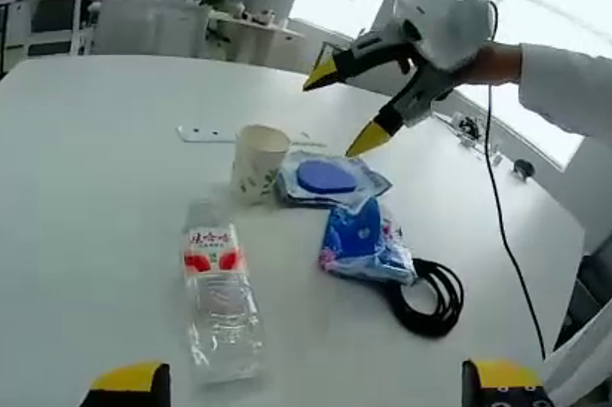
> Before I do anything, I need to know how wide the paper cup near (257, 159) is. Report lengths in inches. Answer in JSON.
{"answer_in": 2.0}
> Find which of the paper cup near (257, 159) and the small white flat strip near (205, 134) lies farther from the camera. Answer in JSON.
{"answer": "small white flat strip"}
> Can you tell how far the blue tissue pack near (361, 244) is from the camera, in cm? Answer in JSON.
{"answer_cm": 37.7}
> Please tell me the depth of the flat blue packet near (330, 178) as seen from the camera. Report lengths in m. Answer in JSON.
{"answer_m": 0.487}
